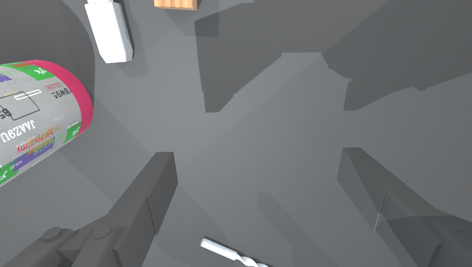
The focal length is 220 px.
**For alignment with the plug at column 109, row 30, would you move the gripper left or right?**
The plug at column 109, row 30? left.

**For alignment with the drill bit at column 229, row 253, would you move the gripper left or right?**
The drill bit at column 229, row 253? left.

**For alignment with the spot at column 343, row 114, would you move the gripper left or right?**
The spot at column 343, row 114? right.

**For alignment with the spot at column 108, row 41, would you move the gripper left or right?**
The spot at column 108, row 41? left.

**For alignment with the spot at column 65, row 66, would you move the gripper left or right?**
The spot at column 65, row 66? left.

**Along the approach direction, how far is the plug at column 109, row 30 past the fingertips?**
Something like 55 millimeters.

